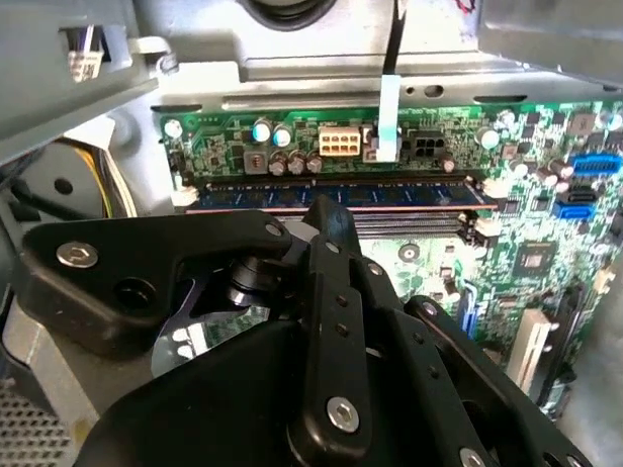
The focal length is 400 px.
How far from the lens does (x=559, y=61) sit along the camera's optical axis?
121mm

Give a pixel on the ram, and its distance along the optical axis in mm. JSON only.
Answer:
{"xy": [394, 194], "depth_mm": 182}

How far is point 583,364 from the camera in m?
0.26

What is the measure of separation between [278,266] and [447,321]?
0.05 metres

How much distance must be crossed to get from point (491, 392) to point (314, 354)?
5.0 centimetres

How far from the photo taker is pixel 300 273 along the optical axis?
0.11 metres

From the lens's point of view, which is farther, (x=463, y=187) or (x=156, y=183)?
(x=156, y=183)

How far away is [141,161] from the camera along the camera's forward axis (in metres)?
0.21

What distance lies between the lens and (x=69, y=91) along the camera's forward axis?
12.6 centimetres

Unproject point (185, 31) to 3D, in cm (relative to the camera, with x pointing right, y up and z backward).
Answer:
(-5.8, 9.3, -18.3)

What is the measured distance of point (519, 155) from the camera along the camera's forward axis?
0.643ft

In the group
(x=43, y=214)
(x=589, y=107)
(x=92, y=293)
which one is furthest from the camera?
(x=43, y=214)

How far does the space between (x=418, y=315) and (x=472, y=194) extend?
88 millimetres

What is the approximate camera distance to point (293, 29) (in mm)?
177

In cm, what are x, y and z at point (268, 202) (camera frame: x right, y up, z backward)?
(-1.9, 1.4, -17.8)

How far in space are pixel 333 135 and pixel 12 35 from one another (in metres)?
0.12

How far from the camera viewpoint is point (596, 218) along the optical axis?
21.4cm

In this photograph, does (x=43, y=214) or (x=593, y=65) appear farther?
(x=43, y=214)
